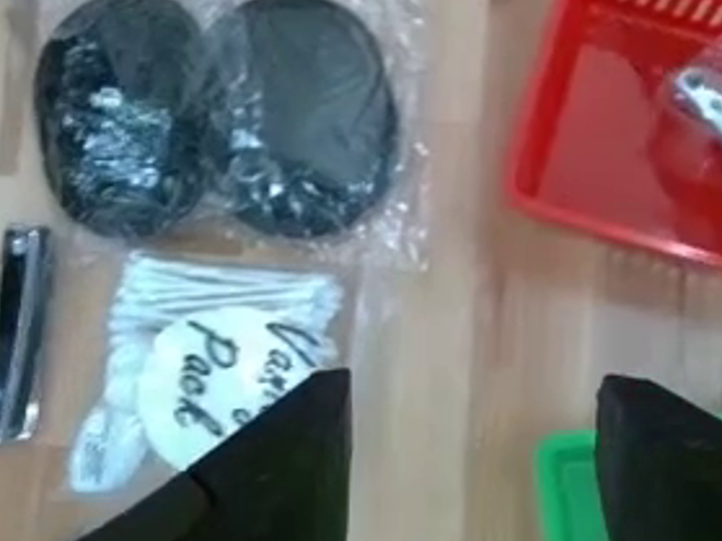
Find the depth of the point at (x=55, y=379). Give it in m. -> The depth is 0.313 metres.
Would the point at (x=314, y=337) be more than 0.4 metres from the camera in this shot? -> no
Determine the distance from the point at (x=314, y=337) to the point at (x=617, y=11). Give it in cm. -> Looks like 16.8 centimetres.
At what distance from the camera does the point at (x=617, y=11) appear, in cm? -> It's 31.6 centimetres away.
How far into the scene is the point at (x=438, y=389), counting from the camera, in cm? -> Roughly 30.4 centimetres.
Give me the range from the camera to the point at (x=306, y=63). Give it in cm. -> I'd estimate 31.6 centimetres.
